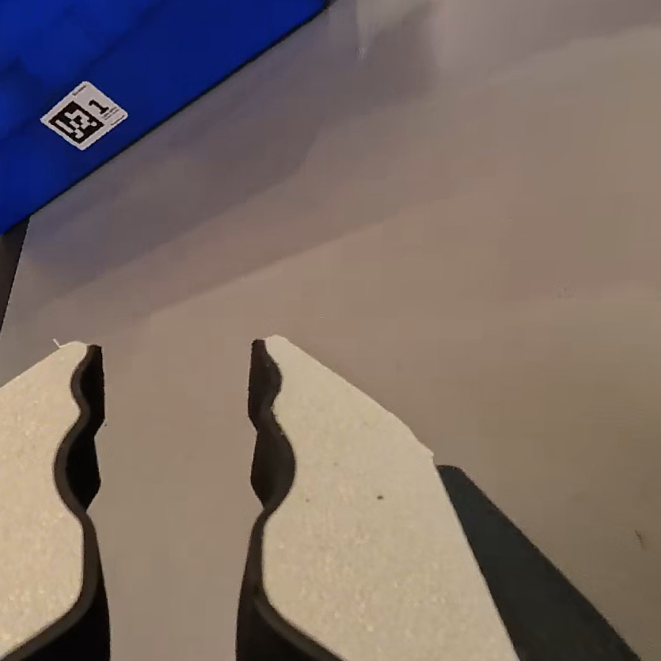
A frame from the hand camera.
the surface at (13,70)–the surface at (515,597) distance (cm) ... 32.6
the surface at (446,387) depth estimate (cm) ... 19.4
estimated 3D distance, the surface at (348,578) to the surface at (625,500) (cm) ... 10.5
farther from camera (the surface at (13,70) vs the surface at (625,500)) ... surface at (13,70)
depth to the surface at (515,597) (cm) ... 7.7
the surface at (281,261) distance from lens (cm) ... 25.3
